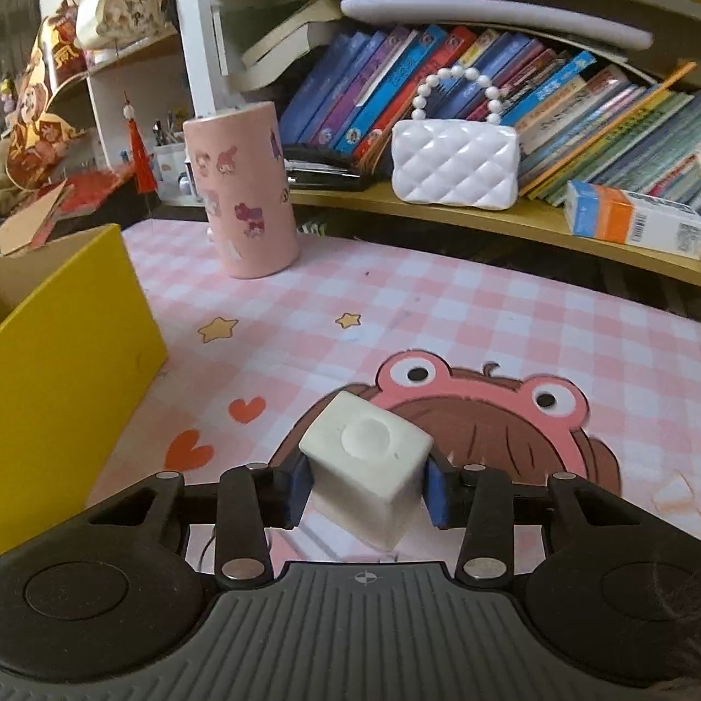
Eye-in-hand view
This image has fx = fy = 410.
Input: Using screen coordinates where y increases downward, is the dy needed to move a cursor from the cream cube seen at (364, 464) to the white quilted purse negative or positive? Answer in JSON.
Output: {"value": "negative"}
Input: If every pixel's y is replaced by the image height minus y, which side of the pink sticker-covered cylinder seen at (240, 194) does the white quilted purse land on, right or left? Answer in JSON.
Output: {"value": "right"}
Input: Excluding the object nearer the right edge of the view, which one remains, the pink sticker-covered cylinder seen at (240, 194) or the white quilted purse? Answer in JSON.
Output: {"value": "the pink sticker-covered cylinder"}
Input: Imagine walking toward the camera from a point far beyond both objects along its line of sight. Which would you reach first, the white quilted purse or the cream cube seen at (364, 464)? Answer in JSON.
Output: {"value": "the white quilted purse"}
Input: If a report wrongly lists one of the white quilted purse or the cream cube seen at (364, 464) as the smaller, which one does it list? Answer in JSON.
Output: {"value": "the white quilted purse"}
